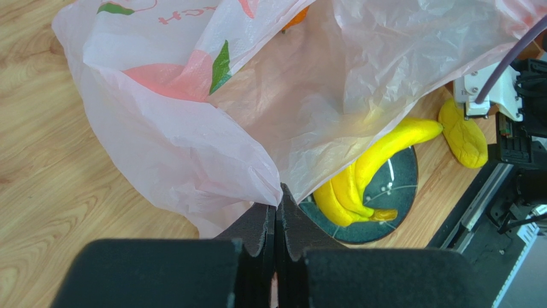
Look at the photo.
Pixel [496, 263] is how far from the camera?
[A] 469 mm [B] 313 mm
[A]
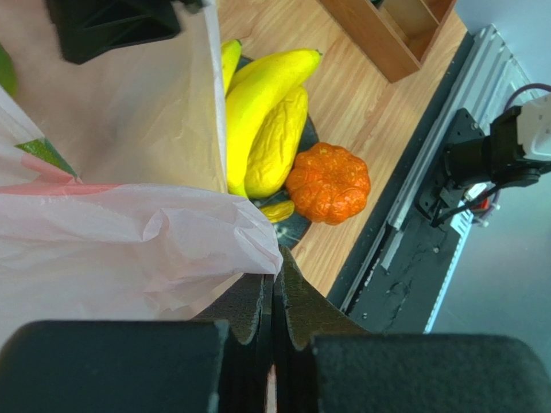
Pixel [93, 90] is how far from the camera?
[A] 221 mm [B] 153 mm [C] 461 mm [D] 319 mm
[D]
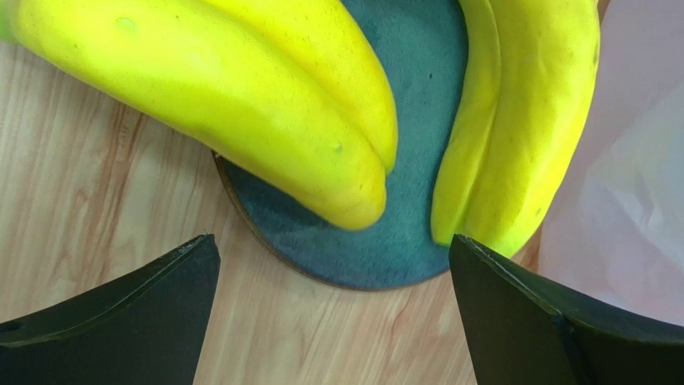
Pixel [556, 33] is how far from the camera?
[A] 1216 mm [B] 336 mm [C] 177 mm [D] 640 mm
[C]
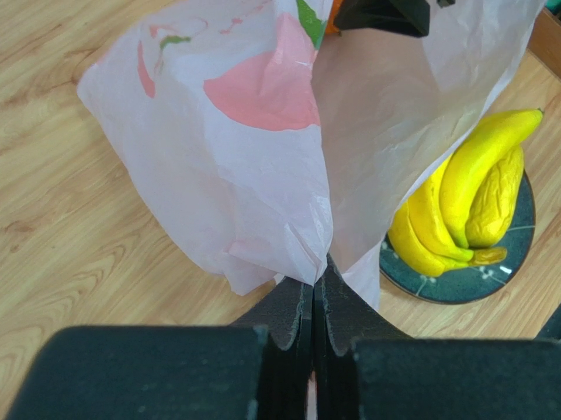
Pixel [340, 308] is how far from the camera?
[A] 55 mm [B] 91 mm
[B]
